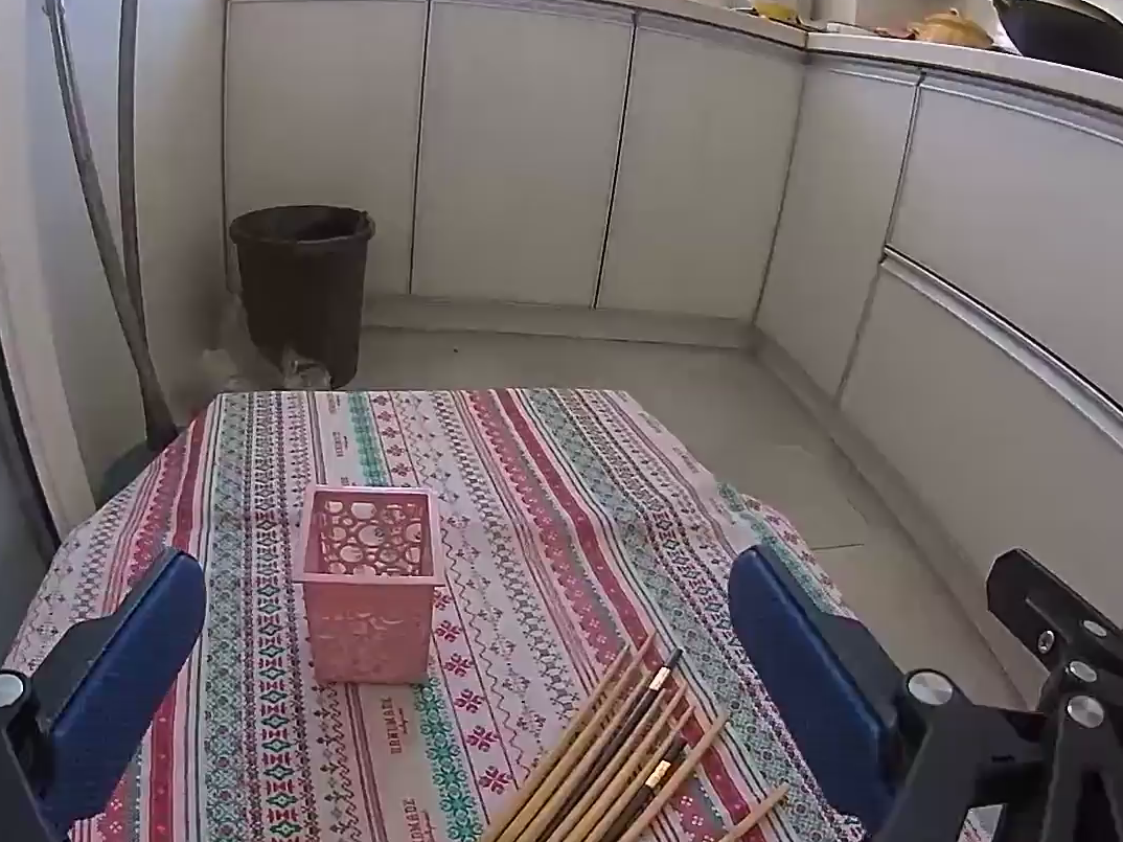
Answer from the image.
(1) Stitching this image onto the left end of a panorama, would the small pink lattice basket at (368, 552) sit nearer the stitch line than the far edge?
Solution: No.
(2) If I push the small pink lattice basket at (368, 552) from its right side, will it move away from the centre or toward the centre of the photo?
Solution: Away from the centre.
